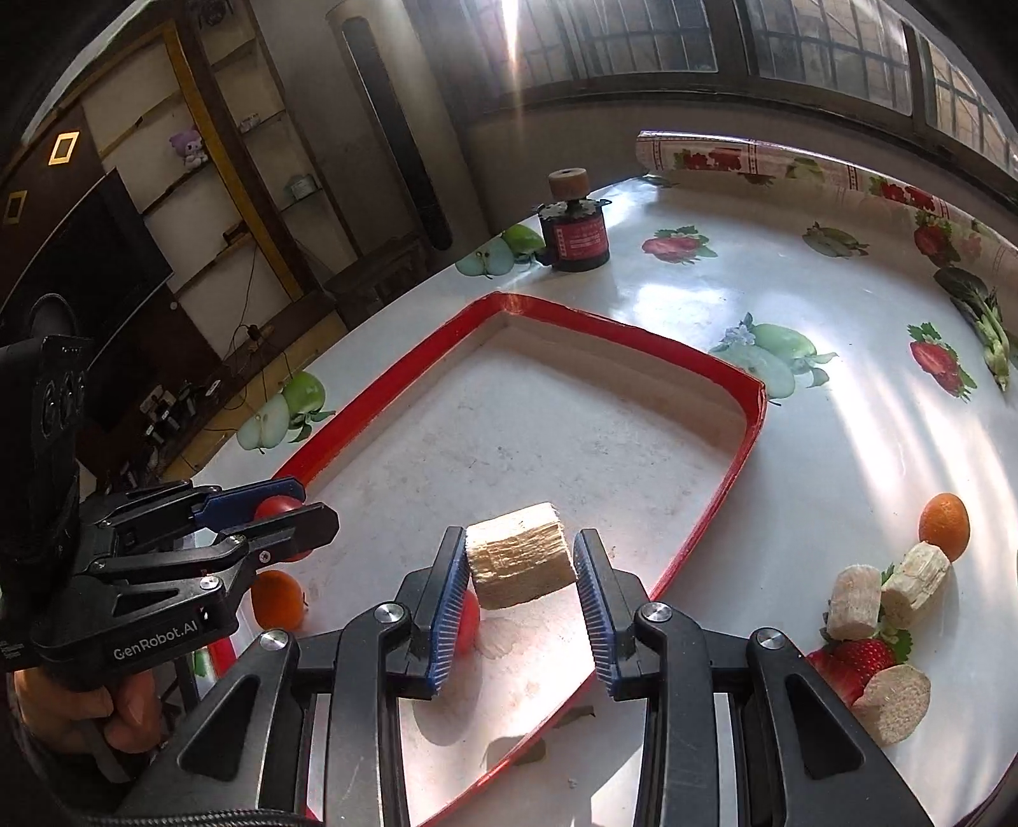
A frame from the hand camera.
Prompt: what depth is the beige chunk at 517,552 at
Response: It's about 10.9 cm away.

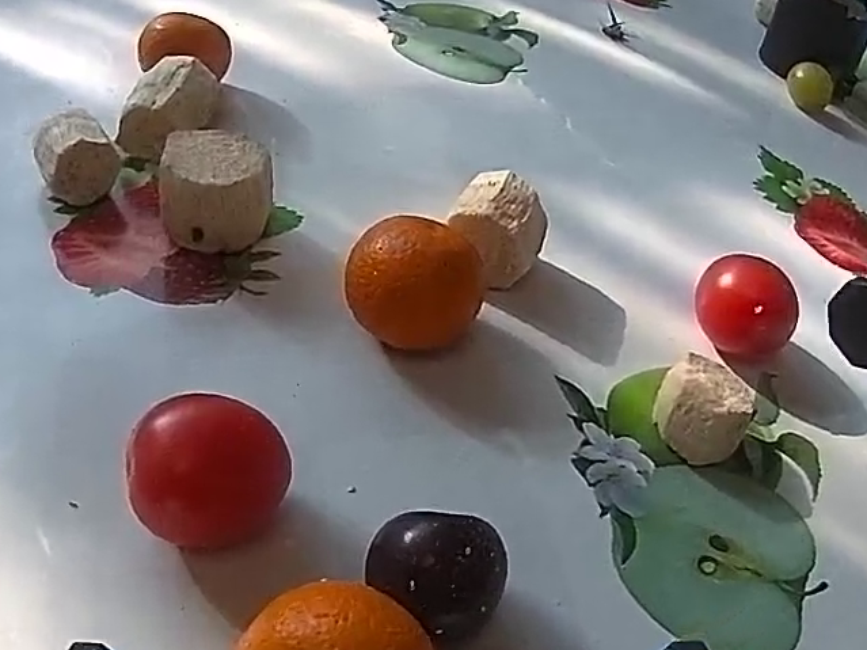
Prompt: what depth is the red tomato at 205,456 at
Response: It's about 15.9 cm away.

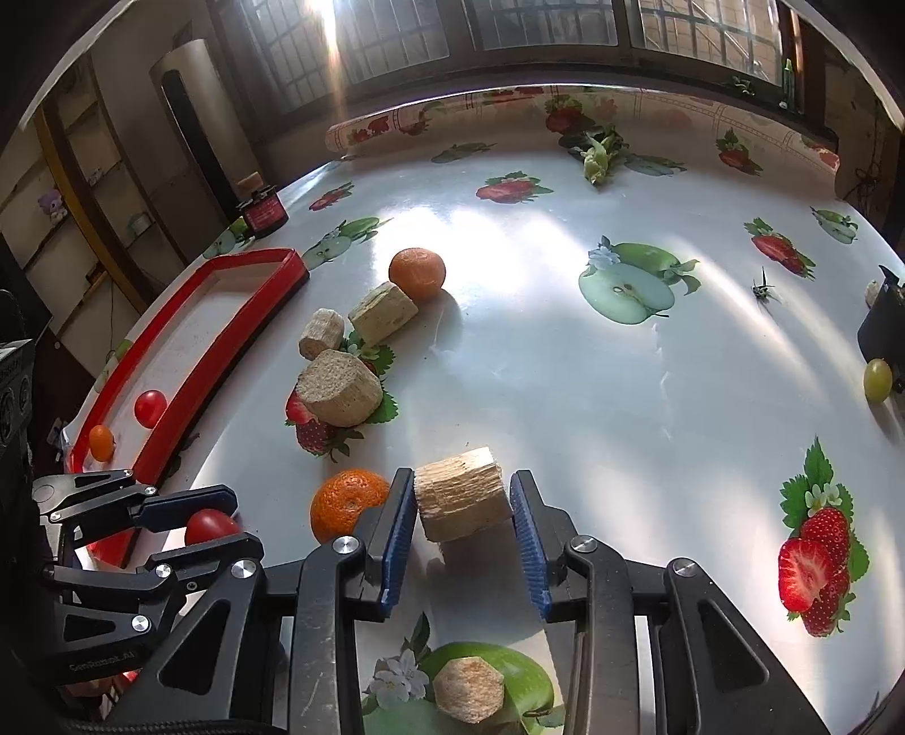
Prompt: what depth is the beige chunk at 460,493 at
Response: It's about 10.9 cm away.

